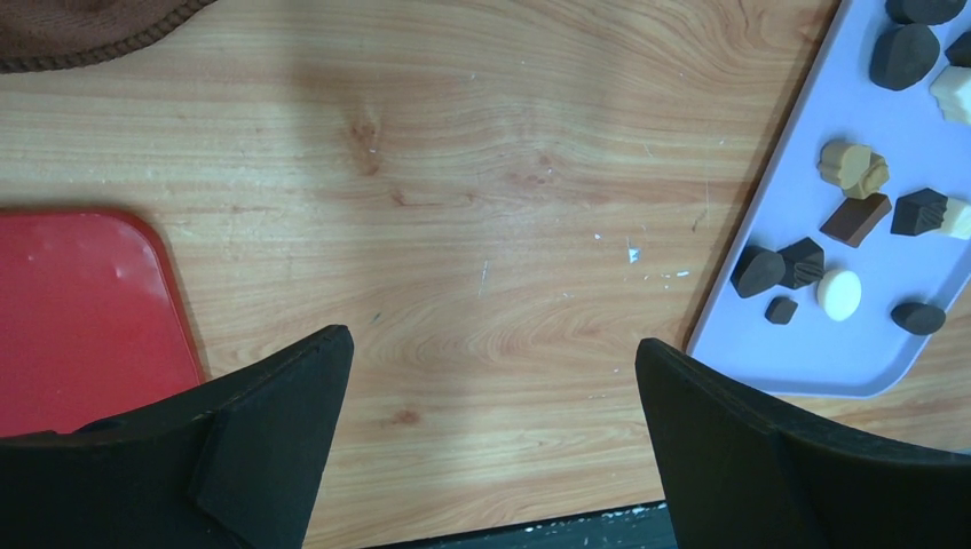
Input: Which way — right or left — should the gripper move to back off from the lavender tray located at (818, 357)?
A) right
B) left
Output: B
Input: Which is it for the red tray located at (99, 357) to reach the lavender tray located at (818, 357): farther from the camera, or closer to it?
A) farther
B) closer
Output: A
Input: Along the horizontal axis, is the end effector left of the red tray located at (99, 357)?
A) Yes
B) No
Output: B
